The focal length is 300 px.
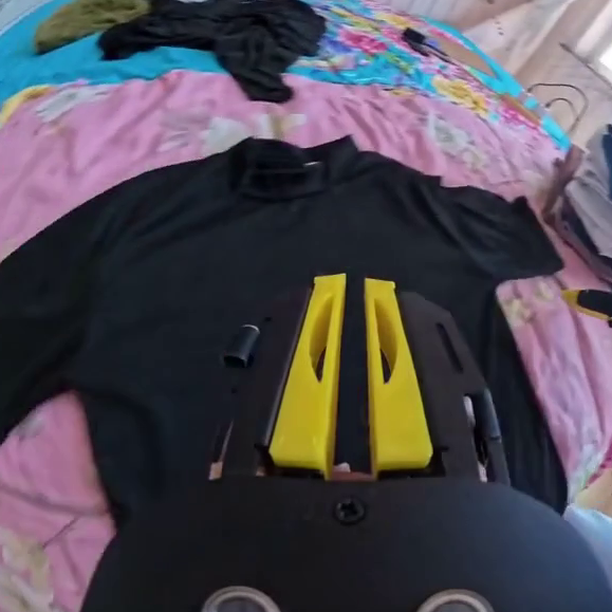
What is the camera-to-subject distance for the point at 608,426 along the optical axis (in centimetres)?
30.2

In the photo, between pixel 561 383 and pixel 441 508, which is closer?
pixel 441 508

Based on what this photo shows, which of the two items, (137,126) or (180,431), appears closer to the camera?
(180,431)

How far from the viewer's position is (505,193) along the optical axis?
17.69 inches

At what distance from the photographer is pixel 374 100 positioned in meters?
0.48

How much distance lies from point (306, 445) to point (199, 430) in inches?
7.76

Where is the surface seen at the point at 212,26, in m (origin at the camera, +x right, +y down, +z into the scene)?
(-0.249, -0.618, 0.481)

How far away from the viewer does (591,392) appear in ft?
1.03

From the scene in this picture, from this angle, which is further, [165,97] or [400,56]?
[400,56]

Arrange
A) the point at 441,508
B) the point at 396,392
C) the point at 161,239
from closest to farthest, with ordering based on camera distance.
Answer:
the point at 441,508, the point at 396,392, the point at 161,239

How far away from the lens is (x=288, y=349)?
0.294 ft

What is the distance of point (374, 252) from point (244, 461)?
307 mm

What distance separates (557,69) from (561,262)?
1.71 metres

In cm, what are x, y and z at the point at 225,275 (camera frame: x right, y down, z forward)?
(-8.0, -2.9, 29.3)

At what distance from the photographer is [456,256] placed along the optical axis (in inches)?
14.06

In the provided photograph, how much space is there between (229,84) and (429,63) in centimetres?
66.8

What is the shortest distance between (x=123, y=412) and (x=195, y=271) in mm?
145

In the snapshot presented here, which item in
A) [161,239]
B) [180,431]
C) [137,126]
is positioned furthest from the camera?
[137,126]

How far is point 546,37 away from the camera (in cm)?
87.4

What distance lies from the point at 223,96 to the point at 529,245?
1.867 ft

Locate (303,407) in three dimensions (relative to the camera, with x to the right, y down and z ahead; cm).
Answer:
(-0.1, 2.6, 7.5)

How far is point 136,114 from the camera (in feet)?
1.14

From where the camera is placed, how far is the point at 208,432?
0.23 m
